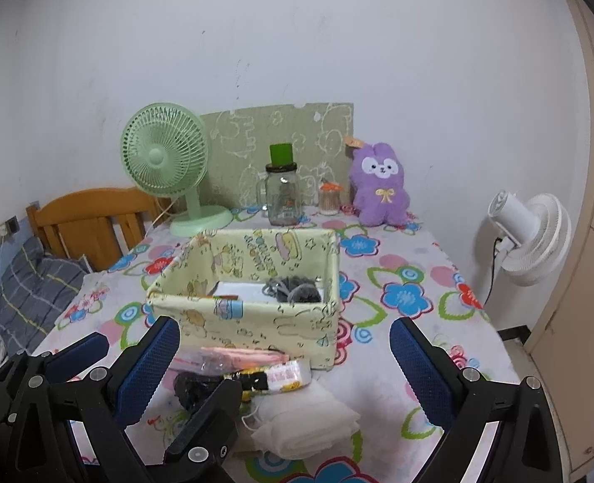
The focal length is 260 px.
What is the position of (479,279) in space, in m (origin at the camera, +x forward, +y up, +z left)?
(0.793, -0.140, -0.695)

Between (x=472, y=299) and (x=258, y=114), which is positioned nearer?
(x=472, y=299)

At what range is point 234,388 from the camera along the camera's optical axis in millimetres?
99

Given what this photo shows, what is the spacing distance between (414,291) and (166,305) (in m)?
0.338

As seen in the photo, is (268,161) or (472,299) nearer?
(472,299)

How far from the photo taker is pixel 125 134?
0.434 m

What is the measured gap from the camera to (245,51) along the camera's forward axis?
1.755 ft

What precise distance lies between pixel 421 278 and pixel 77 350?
0.445 m

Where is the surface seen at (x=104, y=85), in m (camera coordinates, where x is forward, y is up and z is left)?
(0.556, 0.525, 0.628)

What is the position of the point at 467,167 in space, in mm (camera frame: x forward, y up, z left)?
(626, 223, -515)

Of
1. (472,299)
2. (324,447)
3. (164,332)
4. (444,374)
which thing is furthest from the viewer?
(472,299)

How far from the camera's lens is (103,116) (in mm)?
607

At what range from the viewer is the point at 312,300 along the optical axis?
0.313 m

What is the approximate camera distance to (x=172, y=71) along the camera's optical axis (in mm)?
557

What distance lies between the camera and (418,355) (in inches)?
3.28

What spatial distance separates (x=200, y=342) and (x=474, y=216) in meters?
0.834

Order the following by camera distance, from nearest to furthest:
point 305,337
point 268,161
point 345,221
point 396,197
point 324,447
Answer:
point 324,447
point 305,337
point 396,197
point 345,221
point 268,161

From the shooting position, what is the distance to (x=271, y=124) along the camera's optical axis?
2.071 feet

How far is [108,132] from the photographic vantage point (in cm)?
63.6

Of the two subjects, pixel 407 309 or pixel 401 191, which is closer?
pixel 407 309

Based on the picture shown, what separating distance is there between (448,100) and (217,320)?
0.756 metres

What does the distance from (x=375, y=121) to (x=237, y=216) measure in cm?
45.1

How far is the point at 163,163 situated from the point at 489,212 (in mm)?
833
